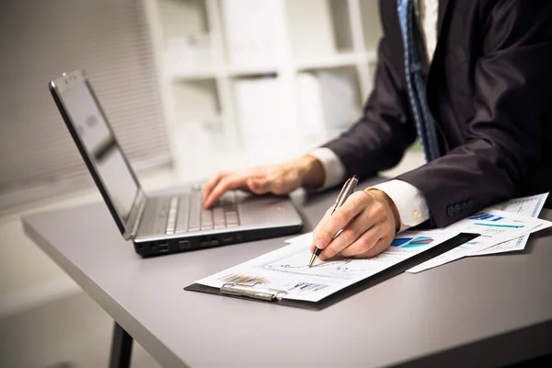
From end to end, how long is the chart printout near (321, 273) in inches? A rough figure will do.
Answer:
Looks like 11 in.
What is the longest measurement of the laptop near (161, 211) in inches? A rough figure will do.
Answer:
It's about 15 in long.
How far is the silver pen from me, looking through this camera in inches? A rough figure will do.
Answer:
It's about 46 in away.
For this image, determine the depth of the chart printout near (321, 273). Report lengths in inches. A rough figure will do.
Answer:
Roughly 43 in.
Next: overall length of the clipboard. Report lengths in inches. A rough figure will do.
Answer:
around 12 in
